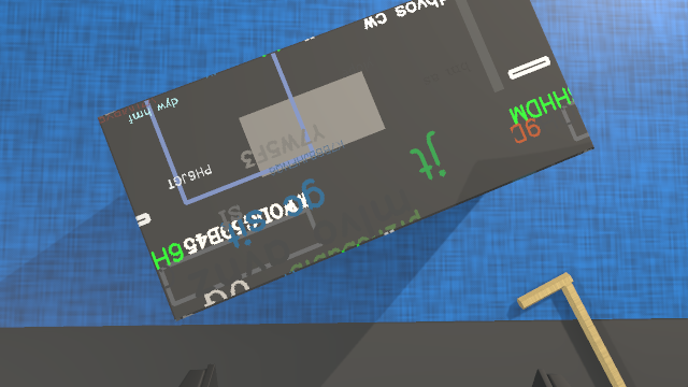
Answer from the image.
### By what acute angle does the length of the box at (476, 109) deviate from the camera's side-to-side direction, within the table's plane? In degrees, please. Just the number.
22

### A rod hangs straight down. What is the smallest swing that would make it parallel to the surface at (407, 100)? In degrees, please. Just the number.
90

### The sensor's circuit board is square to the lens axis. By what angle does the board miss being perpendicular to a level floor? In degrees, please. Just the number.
85

